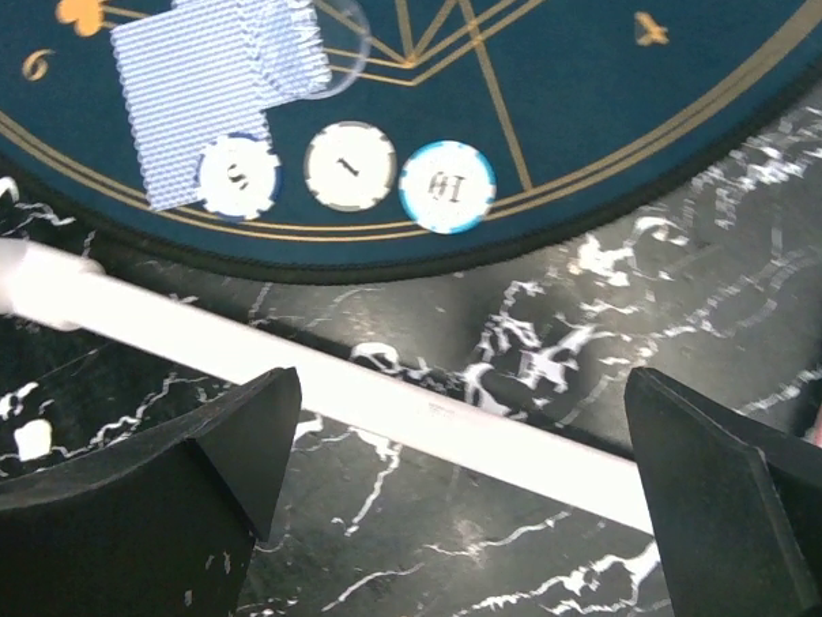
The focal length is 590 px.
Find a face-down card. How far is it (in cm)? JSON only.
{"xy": [211, 72], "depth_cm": 26.8}
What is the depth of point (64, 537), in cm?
6.2
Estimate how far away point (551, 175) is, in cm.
25.6
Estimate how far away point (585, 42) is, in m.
0.252
